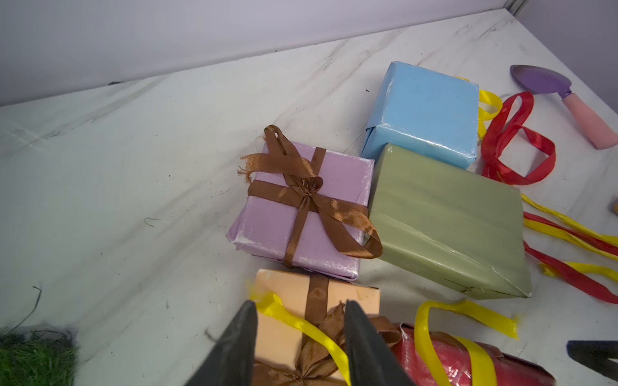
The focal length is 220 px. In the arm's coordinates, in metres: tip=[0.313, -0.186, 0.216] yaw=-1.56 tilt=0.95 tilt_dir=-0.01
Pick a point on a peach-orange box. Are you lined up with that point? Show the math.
Peach-orange box: pixel (284, 334)
Going straight down, the gripper lands at: (299, 312)
Offset right in the picture ≈ -0.014 m
Offset up in the picture ≈ -0.017 m
Picture right, in the arm's axes = (cos(yaw), sin(yaw)) = (cos(-1.56), sin(-1.56)) = (0.011, -1.000)
Picture up, in the arm's axes = (-sin(yaw), cos(yaw)) = (1.000, 0.011)
Move = offset right × picture right + offset up × picture up = -0.014 × (0.011, -1.000) + (-0.017) × (1.000, 0.011) = (-0.017, 0.014) m
New position = tip + move = (0.313, -0.186) + (-0.017, 0.014) = (0.296, -0.172) m
Distance to move = √((-0.017)² + 0.014²) = 0.022 m
Lined up (within 0.02 m)? 0.022 ≥ 0.02, so no
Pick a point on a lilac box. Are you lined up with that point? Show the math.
Lilac box: pixel (274, 220)
Going straight down, the gripper lands at: (299, 312)
Offset right in the picture ≈ -0.028 m
Offset up in the picture ≈ 0.081 m
Picture right, in the arm's axes = (cos(yaw), sin(yaw)) = (cos(-1.56), sin(-1.56)) = (0.011, -1.000)
Picture up, in the arm's axes = (-sin(yaw), cos(yaw)) = (1.000, 0.011)
Move = offset right × picture right + offset up × picture up = -0.028 × (0.011, -1.000) + 0.081 × (1.000, 0.011) = (0.081, 0.029) m
New position = tip + move = (0.313, -0.186) + (0.081, 0.029) = (0.394, -0.157) m
Distance to move = √(0.081² + 0.029²) = 0.086 m
Lined up (within 0.02 m)? 0.086 ≥ 0.02, so no
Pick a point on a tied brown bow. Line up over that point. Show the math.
Tied brown bow: pixel (304, 191)
Going straight down, the gripper lands at: (299, 312)
Offset right in the picture ≈ 0.004 m
Offset up in the picture ≈ 0.111 m
Picture right, in the arm's axes = (cos(yaw), sin(yaw)) = (cos(-1.56), sin(-1.56)) = (0.011, -1.000)
Picture up, in the arm's axes = (-sin(yaw), cos(yaw)) = (1.000, 0.011)
Move = offset right × picture right + offset up × picture up = 0.004 × (0.011, -1.000) + 0.111 × (1.000, 0.011) = (0.111, -0.003) m
New position = tip + move = (0.313, -0.186) + (0.111, -0.003) = (0.424, -0.189) m
Distance to move = √(0.111² + (-0.003)²) = 0.111 m
Lined up before moving (within 0.02 m)? 0.111 ≥ 0.02, so no
